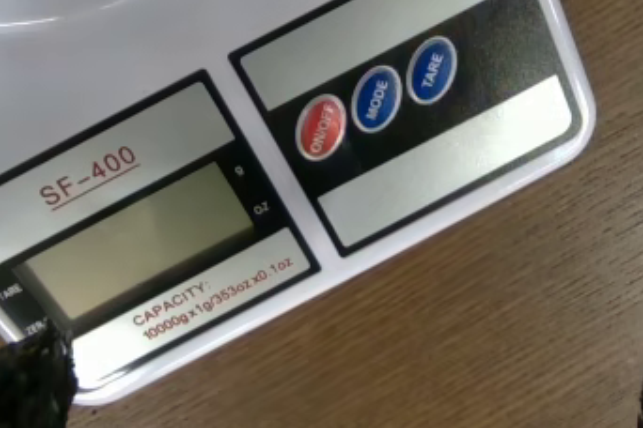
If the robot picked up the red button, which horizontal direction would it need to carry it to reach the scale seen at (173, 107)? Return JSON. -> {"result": "left"}
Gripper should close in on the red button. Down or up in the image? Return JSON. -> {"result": "up"}
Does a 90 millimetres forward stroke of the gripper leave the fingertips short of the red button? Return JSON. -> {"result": false}
